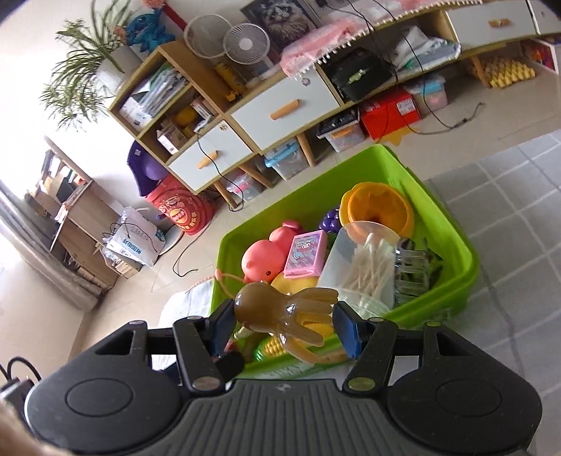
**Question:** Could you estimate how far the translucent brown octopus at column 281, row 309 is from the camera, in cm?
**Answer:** 12.5 cm.

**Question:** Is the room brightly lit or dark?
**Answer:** Brightly lit

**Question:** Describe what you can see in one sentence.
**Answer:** A black gripper is in front of a shiny brown toy above a green bin of assorted toys and small items, in a room with a tiled floor, white drawers, fans and a hanging plant.

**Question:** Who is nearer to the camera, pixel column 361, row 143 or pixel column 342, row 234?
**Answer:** Pixel column 342, row 234.

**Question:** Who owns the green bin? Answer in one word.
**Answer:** Unknown

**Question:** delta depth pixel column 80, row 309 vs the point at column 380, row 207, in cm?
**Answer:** 156.1 cm.

